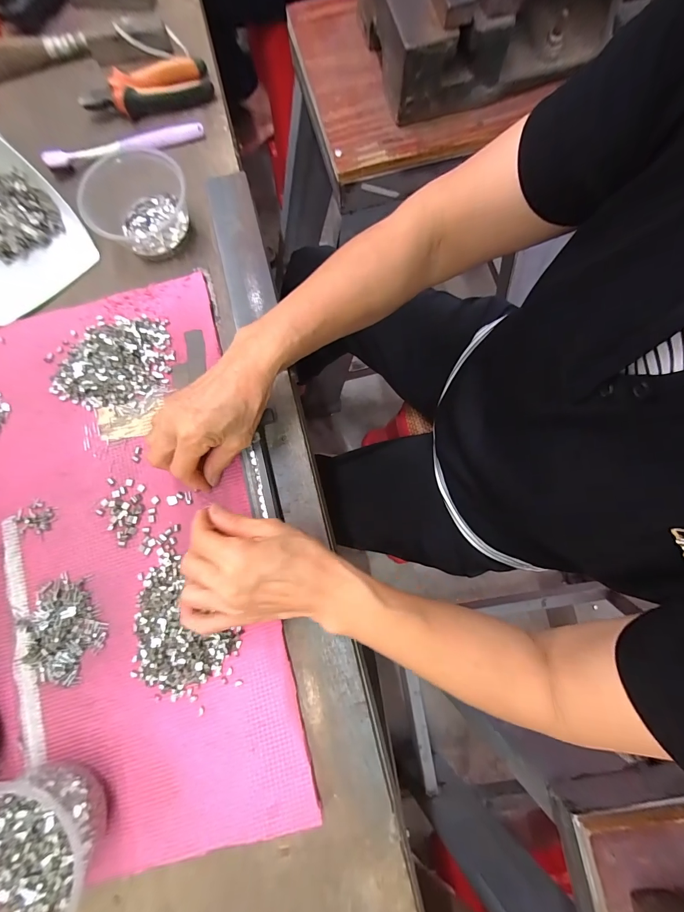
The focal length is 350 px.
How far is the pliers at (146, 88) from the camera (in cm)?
42.2
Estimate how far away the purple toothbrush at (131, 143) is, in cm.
41.0
